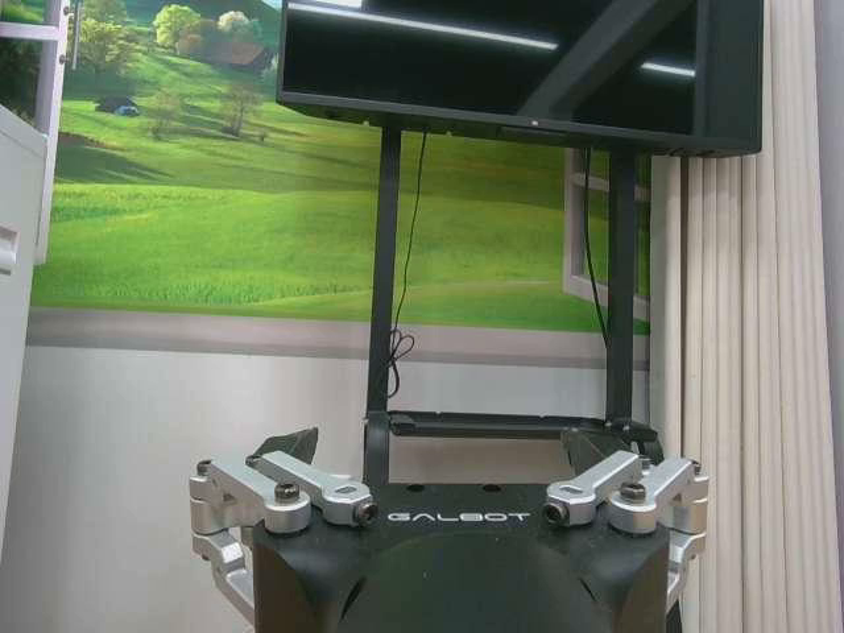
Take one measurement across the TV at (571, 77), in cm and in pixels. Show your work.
Actual size ≈ 94.7 cm
Endpoints: (280, 77), (761, 77)
Size in pixels = 761 - 280 = 481 px
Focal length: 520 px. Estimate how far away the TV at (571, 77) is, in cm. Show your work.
Distance = focal length · actual size / size in pixels = 520 · 94.7 / 481 = 102.4 cm
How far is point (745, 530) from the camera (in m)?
1.052
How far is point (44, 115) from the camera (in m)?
1.126
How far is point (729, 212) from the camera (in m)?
1.111
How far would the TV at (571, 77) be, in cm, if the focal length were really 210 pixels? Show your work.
Distance = focal length · actual size / size in pixels = 210 · 94.7 / 481 = 41.3 cm
